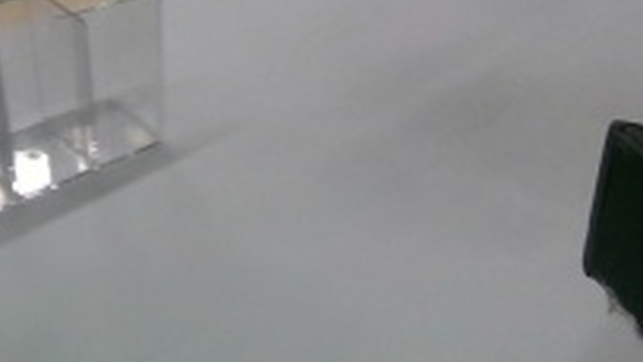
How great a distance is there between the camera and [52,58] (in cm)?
27.2

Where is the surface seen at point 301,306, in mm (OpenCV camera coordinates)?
(-9, 48, 275)

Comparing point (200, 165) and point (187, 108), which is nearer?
point (200, 165)

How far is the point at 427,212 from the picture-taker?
12.98 inches

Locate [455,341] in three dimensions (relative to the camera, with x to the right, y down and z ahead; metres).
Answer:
(0.047, 0.058, 0.272)

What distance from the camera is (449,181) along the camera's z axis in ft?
1.157

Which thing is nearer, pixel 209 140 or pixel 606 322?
pixel 606 322

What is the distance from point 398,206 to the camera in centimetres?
33.2

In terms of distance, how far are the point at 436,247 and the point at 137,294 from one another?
13.0 centimetres

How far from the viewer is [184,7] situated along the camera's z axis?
493mm

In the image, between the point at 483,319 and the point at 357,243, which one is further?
the point at 357,243

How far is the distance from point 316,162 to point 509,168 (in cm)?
9.7

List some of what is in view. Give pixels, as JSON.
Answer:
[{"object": "clear plastic organizer", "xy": [11, 64]}]

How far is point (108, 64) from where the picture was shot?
297 millimetres

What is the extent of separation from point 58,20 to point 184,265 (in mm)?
115

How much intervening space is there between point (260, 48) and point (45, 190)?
0.192 metres

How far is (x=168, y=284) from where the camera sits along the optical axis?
27.4cm

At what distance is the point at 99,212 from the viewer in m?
0.302
